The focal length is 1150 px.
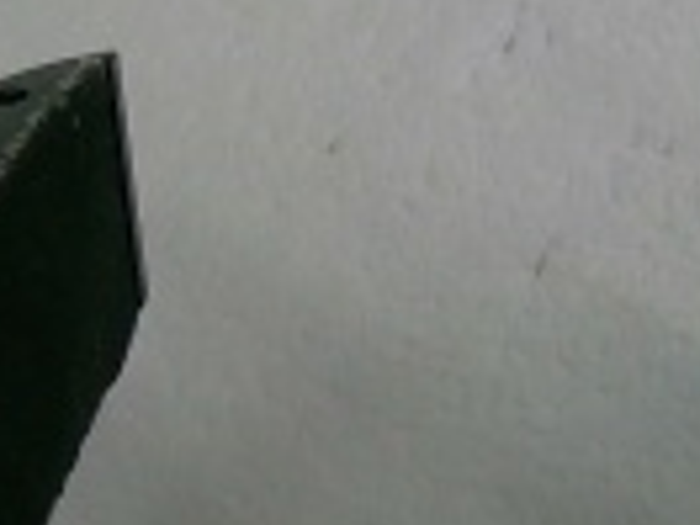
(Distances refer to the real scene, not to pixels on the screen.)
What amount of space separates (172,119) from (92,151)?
0.137 ft

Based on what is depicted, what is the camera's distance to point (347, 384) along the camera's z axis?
0.12 metres

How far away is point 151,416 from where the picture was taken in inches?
4.85

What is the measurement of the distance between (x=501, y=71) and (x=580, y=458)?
0.171ft

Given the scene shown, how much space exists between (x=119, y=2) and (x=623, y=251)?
0.07m

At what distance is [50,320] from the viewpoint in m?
0.09

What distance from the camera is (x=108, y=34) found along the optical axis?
149mm

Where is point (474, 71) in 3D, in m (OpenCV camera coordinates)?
(0.016, -0.025, 0.146)

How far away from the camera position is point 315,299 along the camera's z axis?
5.11 inches

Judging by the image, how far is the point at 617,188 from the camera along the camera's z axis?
0.14 m

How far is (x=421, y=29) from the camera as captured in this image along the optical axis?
150mm

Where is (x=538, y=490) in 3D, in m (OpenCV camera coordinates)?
(0.020, 0.023, 0.118)

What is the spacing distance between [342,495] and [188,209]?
0.127 feet

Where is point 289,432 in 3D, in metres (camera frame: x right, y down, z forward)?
(-0.006, 0.017, 0.122)

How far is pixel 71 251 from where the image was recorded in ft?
0.32

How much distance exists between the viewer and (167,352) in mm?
127

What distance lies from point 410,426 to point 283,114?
0.143 ft

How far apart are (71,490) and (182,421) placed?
13 millimetres
